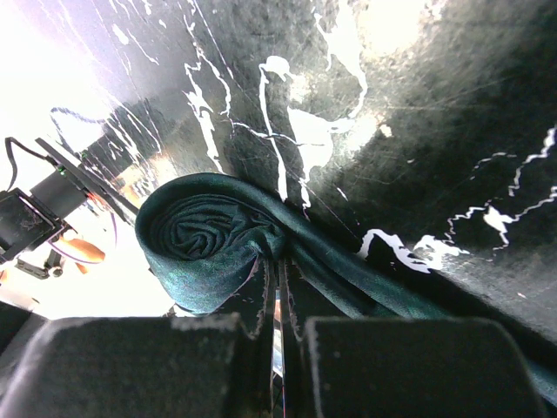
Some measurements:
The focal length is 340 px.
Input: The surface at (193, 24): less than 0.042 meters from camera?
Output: No.
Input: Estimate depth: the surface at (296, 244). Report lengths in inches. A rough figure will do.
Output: Roughly 5 inches.
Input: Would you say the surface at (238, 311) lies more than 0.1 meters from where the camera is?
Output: No.
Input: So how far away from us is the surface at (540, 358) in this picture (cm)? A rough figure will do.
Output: Roughly 9 centimeters.
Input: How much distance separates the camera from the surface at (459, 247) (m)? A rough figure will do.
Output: Roughly 0.08 meters.
